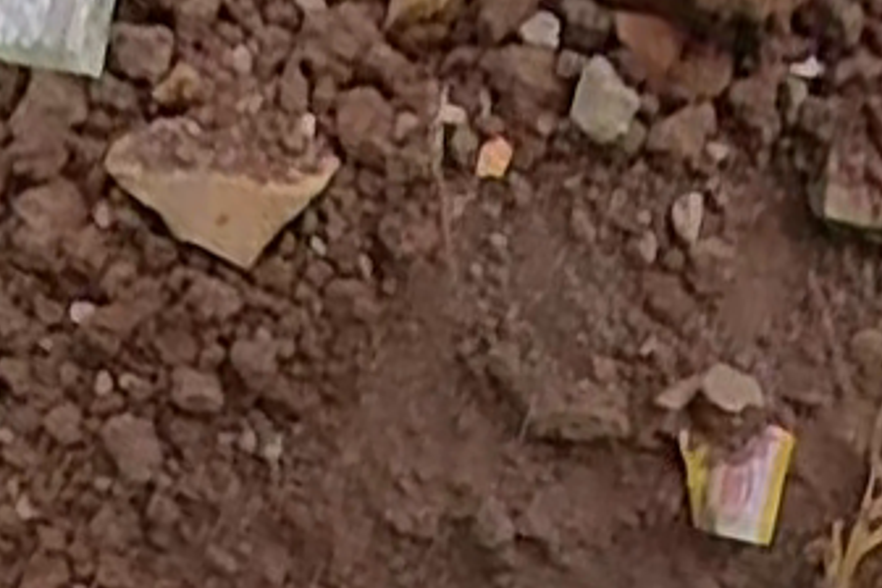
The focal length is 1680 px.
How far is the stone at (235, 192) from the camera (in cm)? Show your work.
Endpoints: (123, 135), (298, 217)
Actual size ≈ 5.5 cm
Apparent size = sqrt((298 - 123)^2 + (217 - 135)^2) = 193 px
Depth = focal length * actual size / apparent size = 1680 * 5.5 / 193 = 47.9 cm
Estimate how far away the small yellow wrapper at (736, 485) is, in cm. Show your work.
Endpoints: (766, 424), (766, 547)
Actual size ≈ 3.7 cm
Apparent size = 547 - 424 = 123 px
Depth = focal length * actual size / apparent size = 1680 * 3.7 / 123 = 50.5 cm
